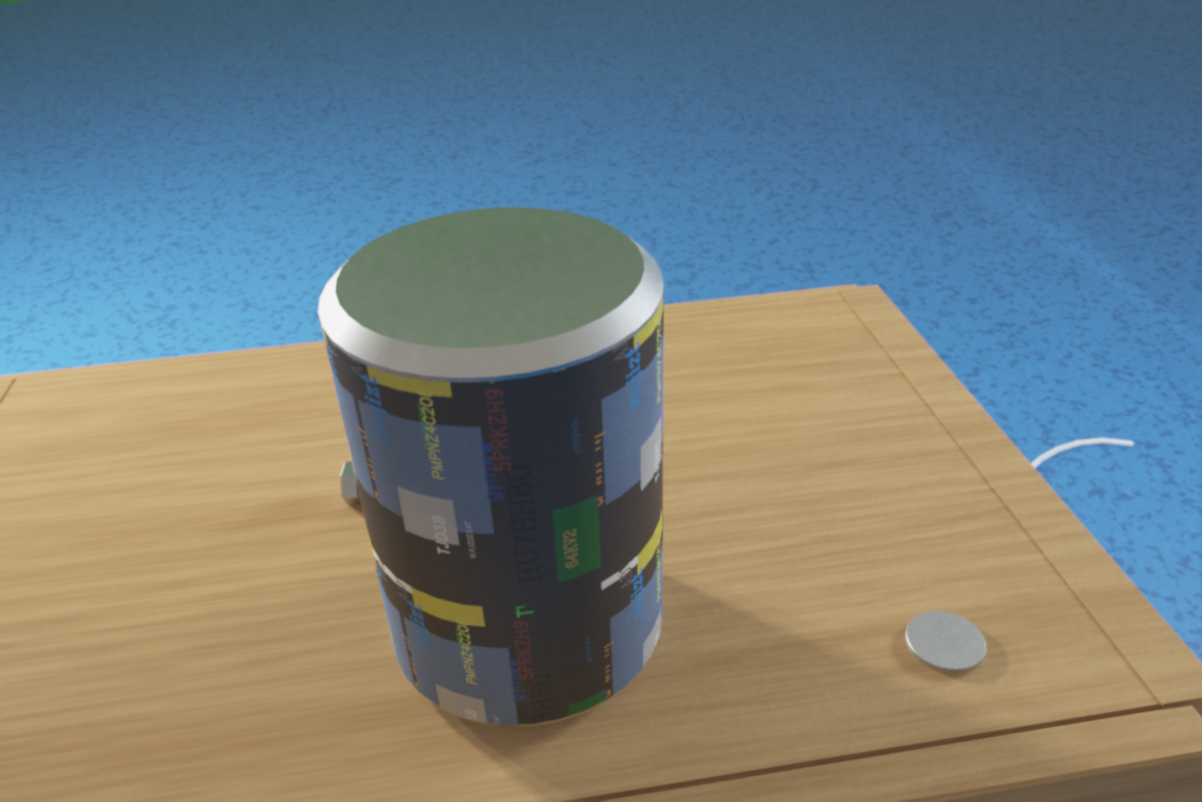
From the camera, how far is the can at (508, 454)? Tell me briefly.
About 191mm from the camera.
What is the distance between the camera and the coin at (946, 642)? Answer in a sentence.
I'd estimate 258mm.
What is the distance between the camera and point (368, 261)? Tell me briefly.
Roughly 214mm from the viewpoint.
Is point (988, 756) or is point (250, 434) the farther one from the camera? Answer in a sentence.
Point (250, 434) is deeper.
